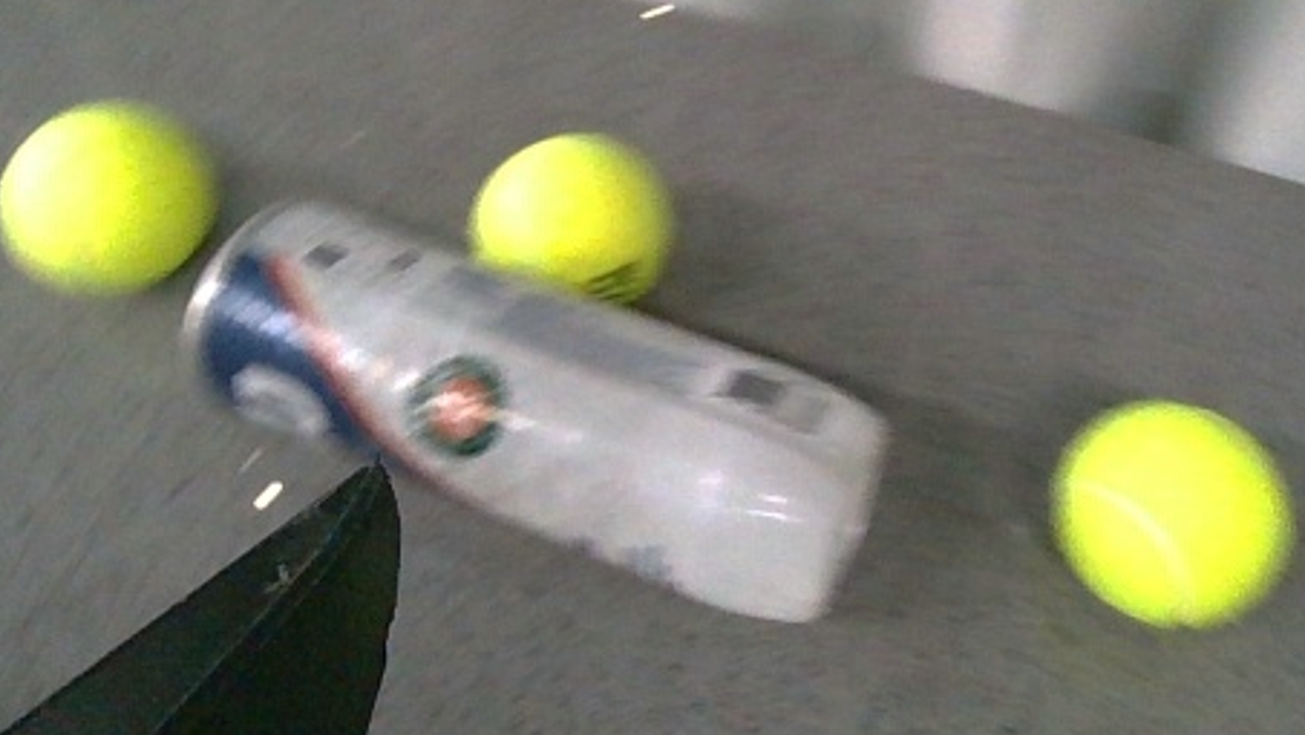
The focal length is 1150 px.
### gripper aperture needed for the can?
7.2 cm

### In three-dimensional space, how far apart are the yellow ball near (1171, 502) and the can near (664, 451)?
14.8 cm

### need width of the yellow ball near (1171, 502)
7.1 cm

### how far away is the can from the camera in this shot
32.4 cm

